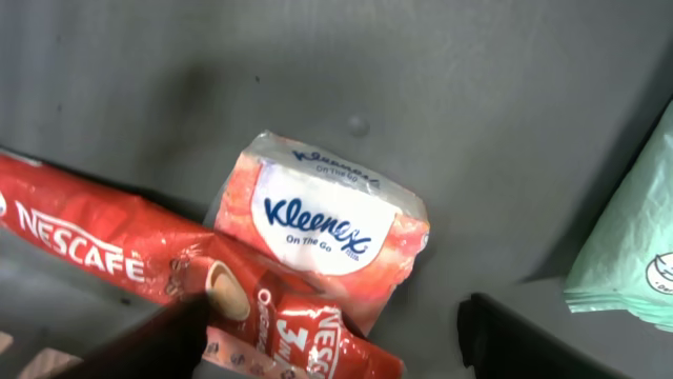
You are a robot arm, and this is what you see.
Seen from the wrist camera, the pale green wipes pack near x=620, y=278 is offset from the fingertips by 0.080 m to the right.
